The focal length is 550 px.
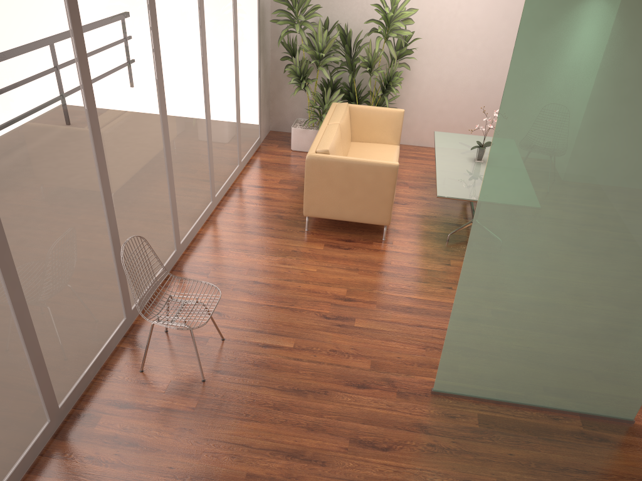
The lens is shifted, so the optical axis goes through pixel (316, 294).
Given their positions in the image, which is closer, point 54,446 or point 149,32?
point 54,446

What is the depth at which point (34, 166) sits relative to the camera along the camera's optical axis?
282cm

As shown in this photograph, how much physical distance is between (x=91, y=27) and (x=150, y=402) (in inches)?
89.6

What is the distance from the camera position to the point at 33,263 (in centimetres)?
292

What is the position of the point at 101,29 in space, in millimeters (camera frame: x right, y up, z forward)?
(-1270, 1559, 3260)

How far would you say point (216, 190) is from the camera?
5858 millimetres

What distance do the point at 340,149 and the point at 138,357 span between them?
296cm

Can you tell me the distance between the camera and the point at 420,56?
281 inches

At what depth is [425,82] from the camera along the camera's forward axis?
7.31 m

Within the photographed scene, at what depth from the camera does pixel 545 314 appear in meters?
3.29

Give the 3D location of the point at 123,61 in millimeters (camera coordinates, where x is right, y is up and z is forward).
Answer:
(-1246, 1498, 3561)

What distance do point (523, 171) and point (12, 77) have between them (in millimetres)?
2518

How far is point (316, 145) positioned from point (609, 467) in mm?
3646

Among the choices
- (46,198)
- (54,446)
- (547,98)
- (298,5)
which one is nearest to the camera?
(547,98)

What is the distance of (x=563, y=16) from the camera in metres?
2.43

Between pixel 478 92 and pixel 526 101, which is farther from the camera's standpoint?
pixel 478 92

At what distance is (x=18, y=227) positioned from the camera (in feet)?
9.04

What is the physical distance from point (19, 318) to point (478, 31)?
20.8 feet

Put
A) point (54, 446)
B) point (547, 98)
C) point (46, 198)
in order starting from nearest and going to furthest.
1. point (547, 98)
2. point (46, 198)
3. point (54, 446)

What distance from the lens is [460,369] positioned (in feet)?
11.9

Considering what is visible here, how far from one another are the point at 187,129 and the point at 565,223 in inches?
128

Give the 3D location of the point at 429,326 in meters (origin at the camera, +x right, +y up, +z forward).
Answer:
(0.89, -0.26, 4.40)
